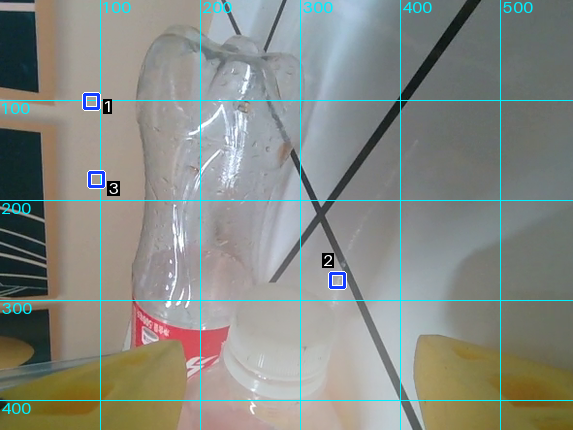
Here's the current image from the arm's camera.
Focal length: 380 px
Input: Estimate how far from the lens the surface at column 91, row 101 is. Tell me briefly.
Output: Approximately 343mm.
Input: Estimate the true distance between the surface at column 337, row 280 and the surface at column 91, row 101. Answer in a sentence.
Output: It comes to 305mm.
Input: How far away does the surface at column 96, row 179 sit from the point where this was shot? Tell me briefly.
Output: Estimated at 414mm.
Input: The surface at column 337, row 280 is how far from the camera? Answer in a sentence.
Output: It's roughly 143mm from the lens.
